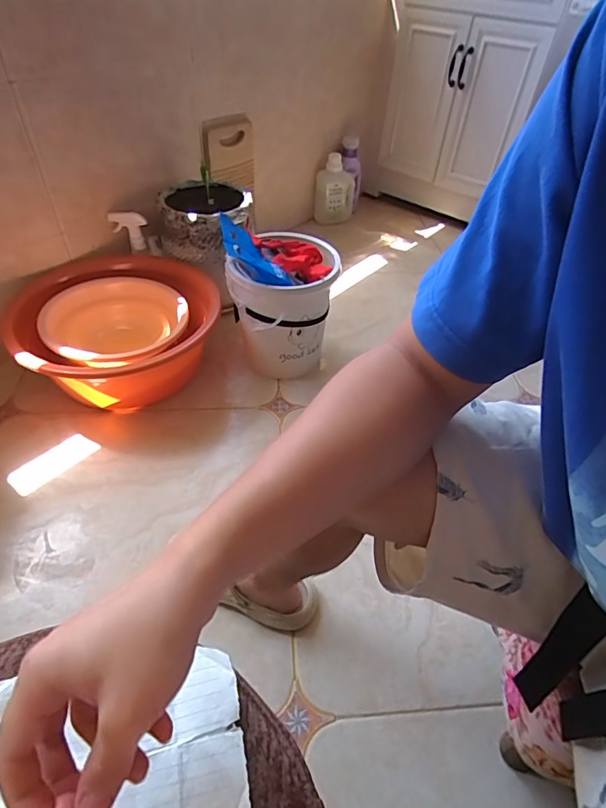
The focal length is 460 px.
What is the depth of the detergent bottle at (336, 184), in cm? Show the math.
Endpoints: (336, 151), (331, 225)
Physical span ≈ 28.3 cm
Span in the image = √((336 − 331)² + (225 − 151)²) = 74 px
Depth = focal length × physical span ÷ span in the image = 460 × 28.3 ÷ 74 = 175.9 cm
